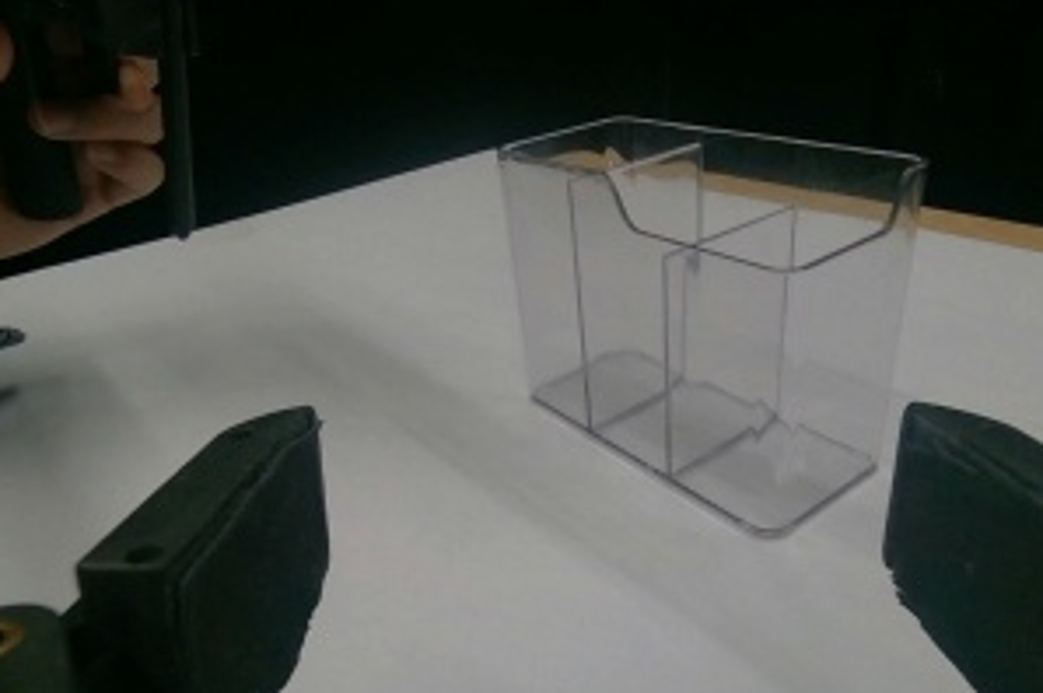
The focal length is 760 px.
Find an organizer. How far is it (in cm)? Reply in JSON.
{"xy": [768, 351], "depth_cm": 19.7}
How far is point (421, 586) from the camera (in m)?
0.224
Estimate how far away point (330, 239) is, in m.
0.527
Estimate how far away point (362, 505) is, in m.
0.261
